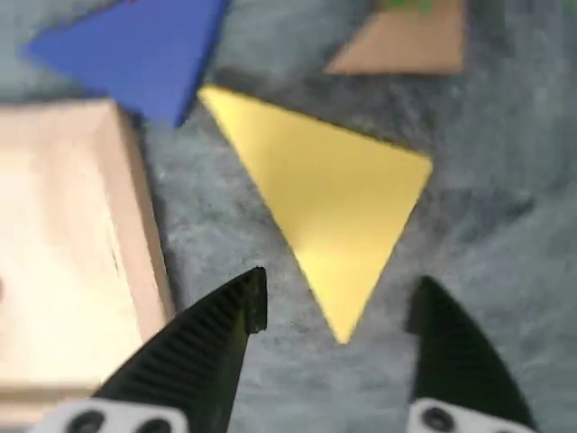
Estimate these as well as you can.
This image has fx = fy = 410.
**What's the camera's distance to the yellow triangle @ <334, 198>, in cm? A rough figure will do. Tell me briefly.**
From the viewpoint of this photo, the yellow triangle @ <334, 198> is 12 centimetres away.

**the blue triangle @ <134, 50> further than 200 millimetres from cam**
no

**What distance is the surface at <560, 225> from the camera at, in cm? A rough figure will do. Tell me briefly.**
From the lens, the surface at <560, 225> is about 13 centimetres away.

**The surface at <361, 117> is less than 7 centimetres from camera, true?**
no

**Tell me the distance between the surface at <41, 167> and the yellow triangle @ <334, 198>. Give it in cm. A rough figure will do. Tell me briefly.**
From the surface at <41, 167> to the yellow triangle @ <334, 198> it is 9 centimetres.

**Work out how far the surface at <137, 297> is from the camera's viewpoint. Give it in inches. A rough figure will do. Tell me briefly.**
The camera is separated from the surface at <137, 297> by 5 inches.

